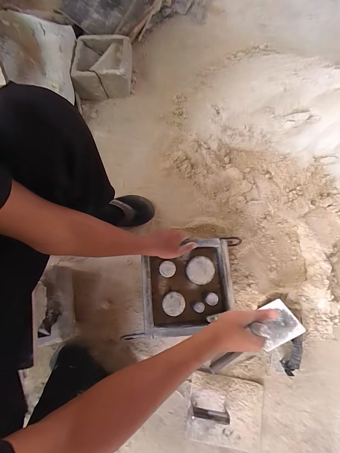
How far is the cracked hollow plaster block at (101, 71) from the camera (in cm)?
83.6
